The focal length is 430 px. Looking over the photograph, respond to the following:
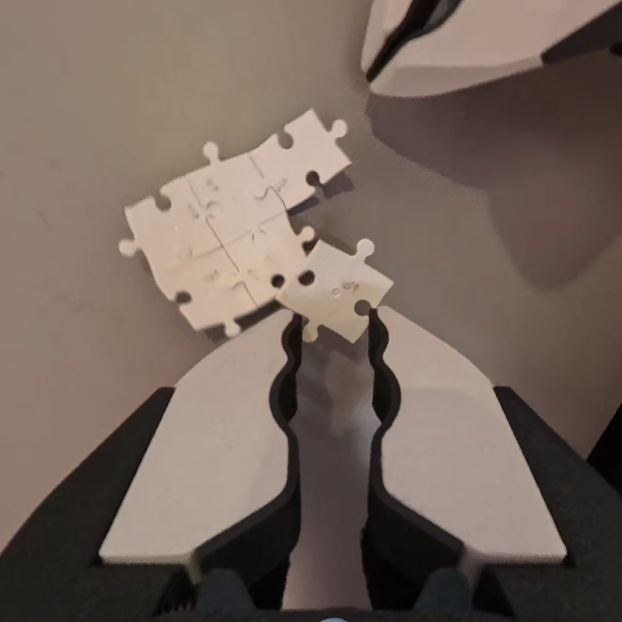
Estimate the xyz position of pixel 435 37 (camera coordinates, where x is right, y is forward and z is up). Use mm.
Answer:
(37, 130, 78)

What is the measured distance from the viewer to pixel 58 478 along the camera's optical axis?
0.178m

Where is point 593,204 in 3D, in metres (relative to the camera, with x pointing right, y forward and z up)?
(0.120, 0.178, 0.043)

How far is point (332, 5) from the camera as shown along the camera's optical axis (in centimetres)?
17.3

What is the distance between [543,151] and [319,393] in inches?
5.34

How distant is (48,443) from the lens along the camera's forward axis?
0.581 ft

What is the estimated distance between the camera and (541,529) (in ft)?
0.198

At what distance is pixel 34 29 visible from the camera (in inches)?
6.72

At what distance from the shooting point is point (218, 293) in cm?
16.8

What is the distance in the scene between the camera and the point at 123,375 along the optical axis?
0.580ft

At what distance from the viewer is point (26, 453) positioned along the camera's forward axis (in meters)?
0.177

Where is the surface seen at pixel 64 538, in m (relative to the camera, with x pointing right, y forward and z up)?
(-0.036, 0.064, -0.034)

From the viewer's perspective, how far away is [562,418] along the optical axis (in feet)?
0.597
